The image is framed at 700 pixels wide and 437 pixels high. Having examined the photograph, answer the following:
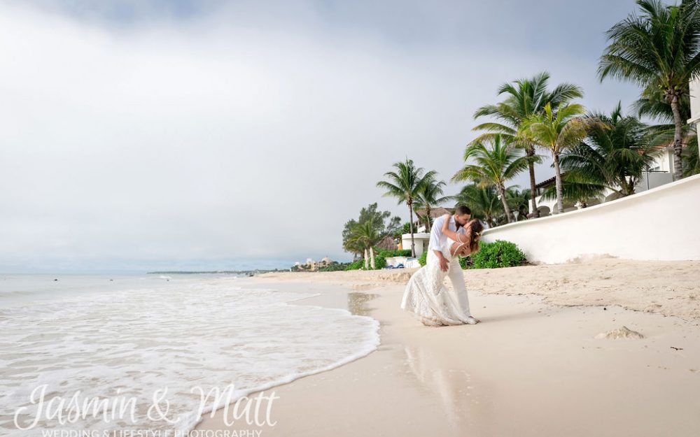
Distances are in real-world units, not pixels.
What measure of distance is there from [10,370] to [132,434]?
9.84ft

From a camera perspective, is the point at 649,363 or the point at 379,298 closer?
the point at 649,363

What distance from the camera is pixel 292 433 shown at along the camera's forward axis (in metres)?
2.46

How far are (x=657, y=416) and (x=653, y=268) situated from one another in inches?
293

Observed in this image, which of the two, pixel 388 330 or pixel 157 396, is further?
pixel 388 330

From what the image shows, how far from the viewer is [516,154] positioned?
74.5 feet

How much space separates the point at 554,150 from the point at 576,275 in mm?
9952

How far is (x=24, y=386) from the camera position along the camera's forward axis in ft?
12.8

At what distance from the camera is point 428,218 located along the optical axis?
135 feet

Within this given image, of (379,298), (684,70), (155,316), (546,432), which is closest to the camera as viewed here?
(546,432)

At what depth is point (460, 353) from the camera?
4141mm

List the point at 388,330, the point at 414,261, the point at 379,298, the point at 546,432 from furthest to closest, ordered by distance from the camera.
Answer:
the point at 414,261, the point at 379,298, the point at 388,330, the point at 546,432

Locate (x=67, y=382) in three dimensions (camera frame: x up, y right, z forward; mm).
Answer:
(-1619, -2791, 3996)

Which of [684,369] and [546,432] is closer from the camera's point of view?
[546,432]

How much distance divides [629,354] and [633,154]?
68.0 ft

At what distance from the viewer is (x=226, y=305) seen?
12.0 meters

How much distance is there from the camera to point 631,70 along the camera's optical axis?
16.0m

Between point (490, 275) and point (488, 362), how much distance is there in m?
9.65

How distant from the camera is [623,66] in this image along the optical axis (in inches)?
639

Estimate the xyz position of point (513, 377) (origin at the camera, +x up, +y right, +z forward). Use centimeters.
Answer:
(-126, 129, 318)

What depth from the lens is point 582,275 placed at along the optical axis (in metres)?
9.16

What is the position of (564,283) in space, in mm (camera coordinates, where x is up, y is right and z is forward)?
(-1411, 4651, 8766)

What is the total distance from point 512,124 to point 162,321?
20096 millimetres
